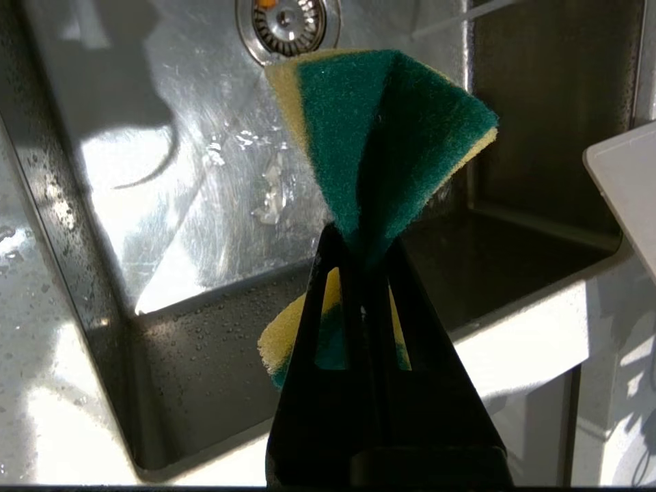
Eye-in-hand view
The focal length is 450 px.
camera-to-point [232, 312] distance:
46 cm
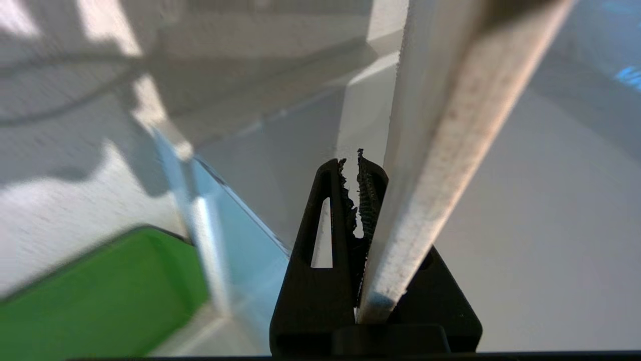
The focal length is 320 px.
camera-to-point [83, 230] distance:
30 cm
